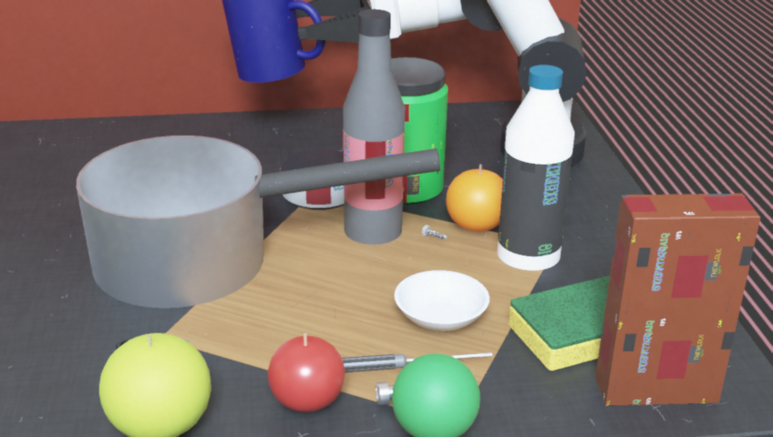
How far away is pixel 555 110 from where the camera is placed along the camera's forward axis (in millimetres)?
922

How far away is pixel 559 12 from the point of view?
135.3cm

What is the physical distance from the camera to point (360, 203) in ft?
3.30

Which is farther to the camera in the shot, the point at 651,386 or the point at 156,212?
the point at 156,212

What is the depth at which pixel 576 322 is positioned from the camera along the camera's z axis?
0.86m

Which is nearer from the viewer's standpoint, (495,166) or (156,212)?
(156,212)

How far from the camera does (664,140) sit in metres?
3.26

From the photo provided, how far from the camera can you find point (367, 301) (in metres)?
0.94

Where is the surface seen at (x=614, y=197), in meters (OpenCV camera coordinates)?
(0.252, -0.024, 1.122)

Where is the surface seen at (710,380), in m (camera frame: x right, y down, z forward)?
(0.257, 0.128, 0.806)

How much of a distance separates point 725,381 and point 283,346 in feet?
1.21

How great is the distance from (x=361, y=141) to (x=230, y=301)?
19.6 cm

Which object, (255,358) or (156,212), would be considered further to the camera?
(156,212)

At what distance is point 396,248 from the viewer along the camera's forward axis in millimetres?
1020

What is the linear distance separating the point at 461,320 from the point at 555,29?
1.325 feet

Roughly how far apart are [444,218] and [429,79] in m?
0.15

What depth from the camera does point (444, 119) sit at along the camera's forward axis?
3.523 ft
